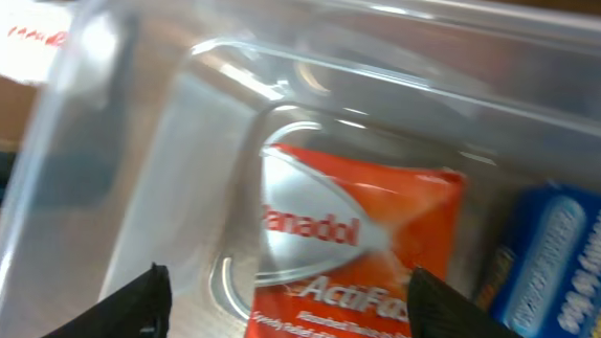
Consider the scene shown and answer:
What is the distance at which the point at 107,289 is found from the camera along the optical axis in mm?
190

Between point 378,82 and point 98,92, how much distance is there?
0.164 meters

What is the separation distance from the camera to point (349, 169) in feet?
0.386

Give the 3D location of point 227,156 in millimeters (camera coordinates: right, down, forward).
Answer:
(-38, -6, 174)

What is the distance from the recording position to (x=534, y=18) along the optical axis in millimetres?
140

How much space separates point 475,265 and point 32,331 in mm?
254

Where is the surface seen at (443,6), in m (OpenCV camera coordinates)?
(0.062, -0.071, 0.150)

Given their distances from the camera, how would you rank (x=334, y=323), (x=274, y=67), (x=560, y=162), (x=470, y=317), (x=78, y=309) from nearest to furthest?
(x=470, y=317)
(x=334, y=323)
(x=560, y=162)
(x=274, y=67)
(x=78, y=309)

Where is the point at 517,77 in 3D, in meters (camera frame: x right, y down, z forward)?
(0.088, -0.037, 0.140)

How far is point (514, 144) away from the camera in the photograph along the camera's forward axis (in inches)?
5.45

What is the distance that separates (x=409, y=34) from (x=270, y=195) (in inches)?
3.83

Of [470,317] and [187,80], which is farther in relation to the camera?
[187,80]

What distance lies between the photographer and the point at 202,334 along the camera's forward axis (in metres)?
0.172

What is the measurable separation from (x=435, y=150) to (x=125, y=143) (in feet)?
0.543

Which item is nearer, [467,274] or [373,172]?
[373,172]

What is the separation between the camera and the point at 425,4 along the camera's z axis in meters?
0.152

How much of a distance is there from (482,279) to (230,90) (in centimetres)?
14.3

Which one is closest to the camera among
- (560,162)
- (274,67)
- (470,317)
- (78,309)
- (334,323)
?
(470,317)

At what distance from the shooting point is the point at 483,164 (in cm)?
14.1

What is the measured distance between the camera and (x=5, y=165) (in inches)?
6.13

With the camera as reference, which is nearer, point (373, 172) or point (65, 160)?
point (373, 172)

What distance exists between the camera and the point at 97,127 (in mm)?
199

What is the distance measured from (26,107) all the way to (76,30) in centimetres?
8.3
